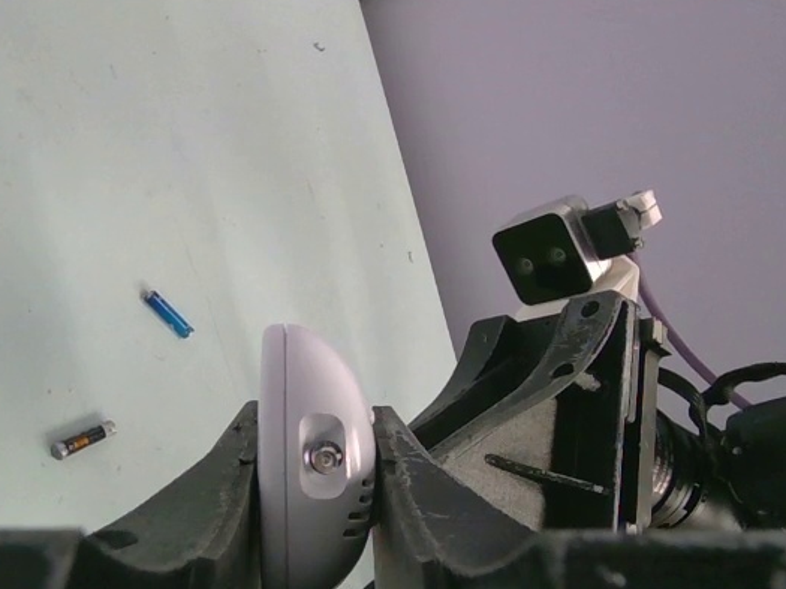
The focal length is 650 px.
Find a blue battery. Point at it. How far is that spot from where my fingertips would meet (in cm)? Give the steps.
Where the fingertips would meet: pixel (325, 421), depth: about 14.9 cm
Blue battery: pixel (175, 321), depth: about 47.1 cm
Forward = object depth - fingertip depth = 47.1 - 14.9 = 32.2 cm
Right of the fingertips: about -11.3 cm
Down from the fingertips: about -3.1 cm
Straight-line distance = sqrt(forward^2 + right^2 + down^2) = sqrt(32.2^2 + (-11.3)^2 + (-3.1)^2) = 34.3 cm
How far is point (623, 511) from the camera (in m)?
0.231
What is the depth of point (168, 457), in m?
0.446
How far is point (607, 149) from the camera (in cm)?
79.3
